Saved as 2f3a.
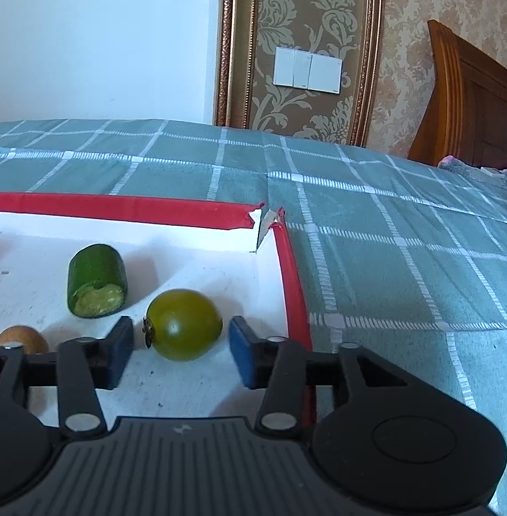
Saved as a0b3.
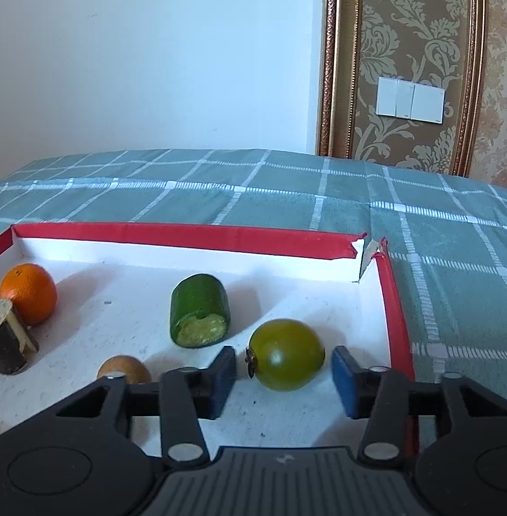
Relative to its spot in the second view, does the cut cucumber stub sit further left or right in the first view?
left
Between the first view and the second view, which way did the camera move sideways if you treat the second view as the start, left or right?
right
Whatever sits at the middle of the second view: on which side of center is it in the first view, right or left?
left
